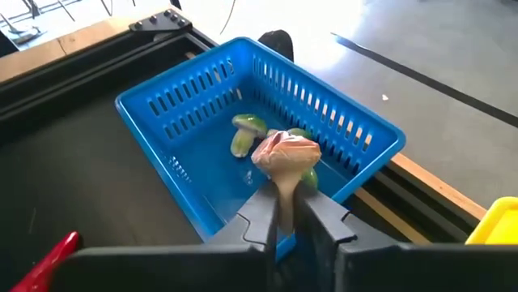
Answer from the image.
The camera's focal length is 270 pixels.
The blue basket at pixel (191, 96) appears at a camera distance of 21.7 centimetres.
The lateral shift required before the jaws line up with the blue basket at pixel (191, 96) is 7.0 centimetres left.
The up/down offset of the blue basket at pixel (191, 96) from the tool axis, in the gripper's own frame, is 1.9 centimetres up.
